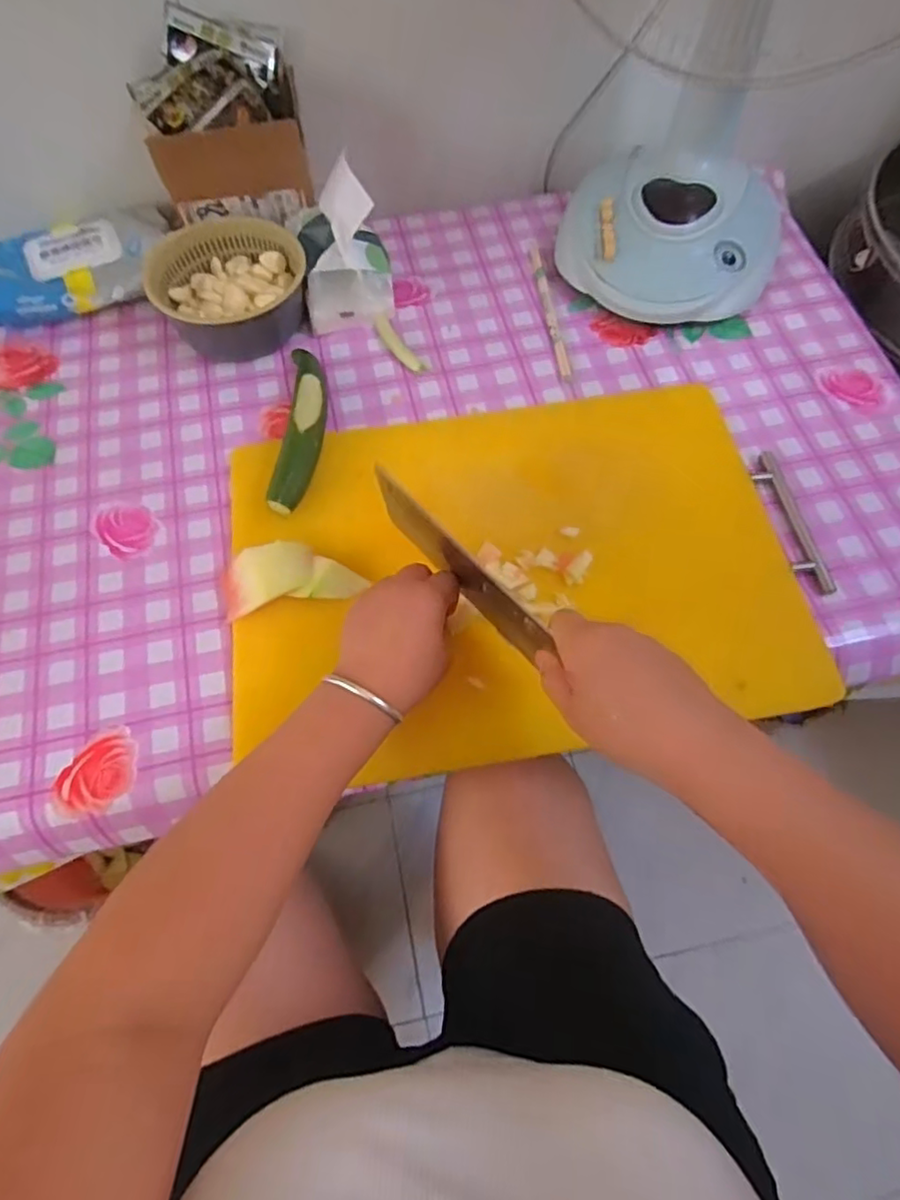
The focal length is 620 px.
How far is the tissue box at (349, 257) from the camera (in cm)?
63.1
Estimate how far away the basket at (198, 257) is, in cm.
64.9
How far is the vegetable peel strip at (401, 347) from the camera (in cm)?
64.8
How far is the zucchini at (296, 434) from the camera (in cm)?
58.6
